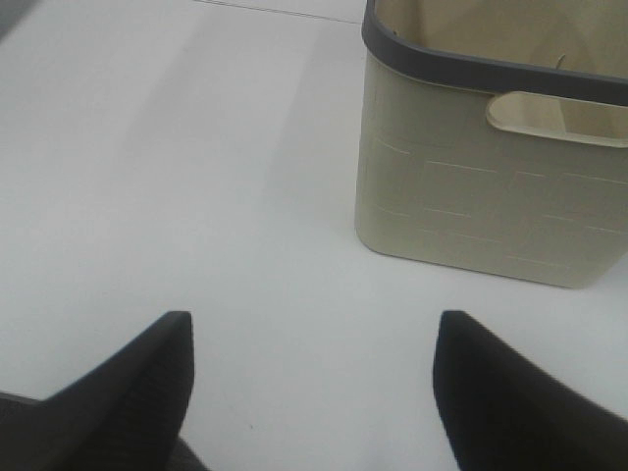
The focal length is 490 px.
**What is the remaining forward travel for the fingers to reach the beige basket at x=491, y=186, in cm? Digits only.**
19.7

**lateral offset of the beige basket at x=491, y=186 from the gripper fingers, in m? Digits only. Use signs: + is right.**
+0.117

